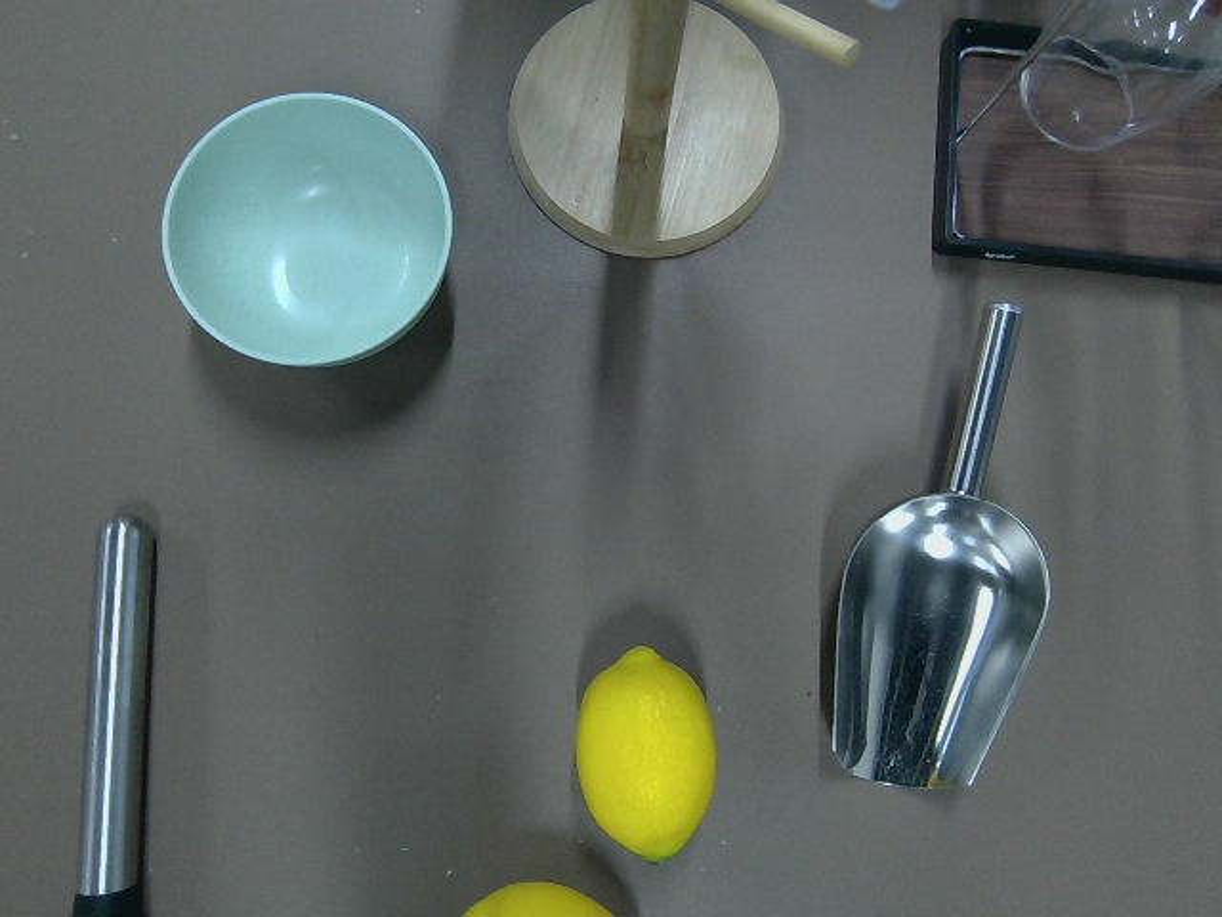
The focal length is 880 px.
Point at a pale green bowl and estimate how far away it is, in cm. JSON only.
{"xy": [308, 220], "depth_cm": 46.4}
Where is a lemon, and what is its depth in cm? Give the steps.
Position in the image: (646, 746)
Edges: (646, 646), (646, 858)
Apparent span = 858 - 646 = 212 px
Physical span: about 9.1 cm
Depth = focal length * physical span / apparent span = 880 * 9.1 / 212 = 37.8 cm
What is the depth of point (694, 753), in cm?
38.4
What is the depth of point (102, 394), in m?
0.454
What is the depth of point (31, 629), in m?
0.436
